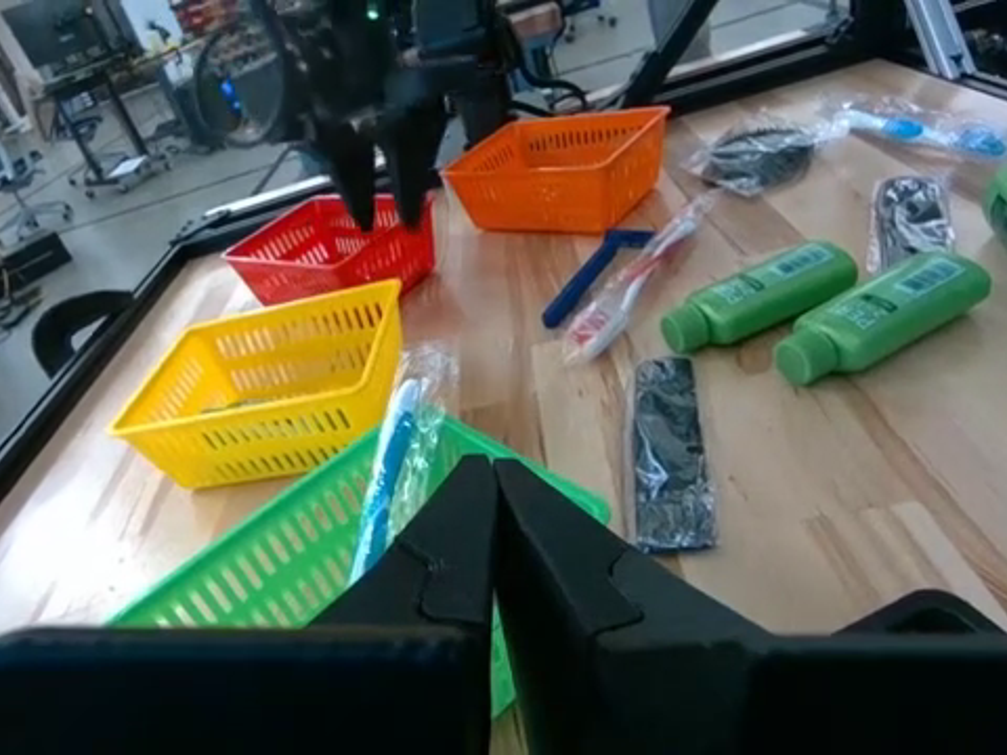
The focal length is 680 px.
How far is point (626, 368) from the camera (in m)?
0.361
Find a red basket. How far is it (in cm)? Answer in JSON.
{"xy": [317, 238], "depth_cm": 56.8}
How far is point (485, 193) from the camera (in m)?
0.536
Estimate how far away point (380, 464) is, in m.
0.261
